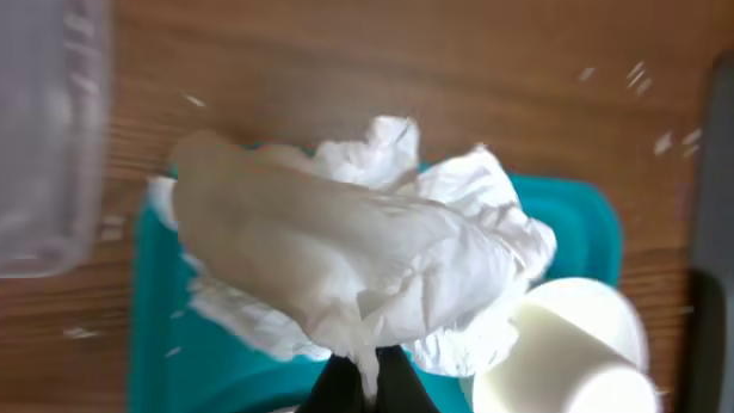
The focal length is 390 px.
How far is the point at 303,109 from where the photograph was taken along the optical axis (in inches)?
9.17

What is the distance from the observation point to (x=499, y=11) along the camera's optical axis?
25.8 centimetres

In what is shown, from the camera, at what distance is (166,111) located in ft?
0.71

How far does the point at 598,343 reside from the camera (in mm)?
205

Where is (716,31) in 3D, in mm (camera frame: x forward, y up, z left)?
(302, 138, -277)

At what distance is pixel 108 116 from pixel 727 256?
44.2 cm

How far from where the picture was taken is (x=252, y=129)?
22.6cm

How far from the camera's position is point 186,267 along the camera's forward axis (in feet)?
0.72

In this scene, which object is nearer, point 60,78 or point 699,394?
point 60,78

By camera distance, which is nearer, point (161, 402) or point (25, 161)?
point (25, 161)

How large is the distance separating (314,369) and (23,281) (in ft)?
0.54

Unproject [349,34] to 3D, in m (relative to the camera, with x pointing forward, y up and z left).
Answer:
(0.236, 0.105, 0.011)

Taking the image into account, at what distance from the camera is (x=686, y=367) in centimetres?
31.5

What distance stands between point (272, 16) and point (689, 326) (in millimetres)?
396

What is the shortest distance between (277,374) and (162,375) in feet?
0.21

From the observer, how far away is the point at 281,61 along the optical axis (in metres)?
0.23

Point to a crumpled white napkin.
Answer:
[333,250]
